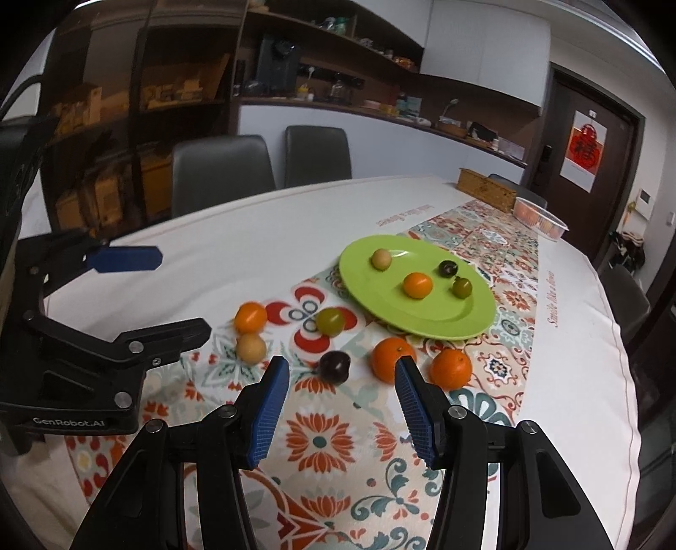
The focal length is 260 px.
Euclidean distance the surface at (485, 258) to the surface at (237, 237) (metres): 0.471
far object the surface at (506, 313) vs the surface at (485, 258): surface at (485, 258)
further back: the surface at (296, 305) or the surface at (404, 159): surface at (404, 159)
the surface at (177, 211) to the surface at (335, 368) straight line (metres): 0.806
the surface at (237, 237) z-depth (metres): 0.389
